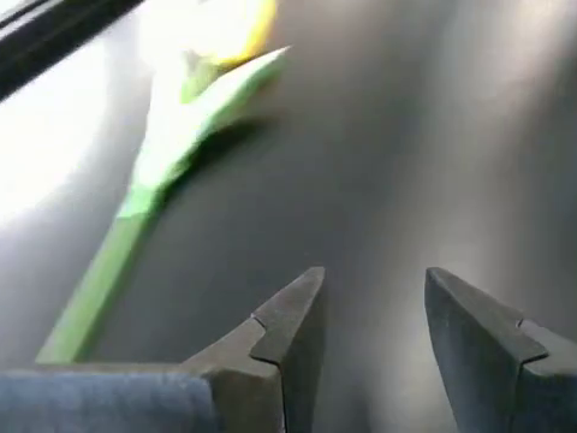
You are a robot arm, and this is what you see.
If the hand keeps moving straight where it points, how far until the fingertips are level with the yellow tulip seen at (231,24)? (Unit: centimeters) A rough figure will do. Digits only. 15
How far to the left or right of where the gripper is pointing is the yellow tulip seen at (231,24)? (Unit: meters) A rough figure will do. left: 0.08
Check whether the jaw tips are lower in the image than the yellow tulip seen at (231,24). yes
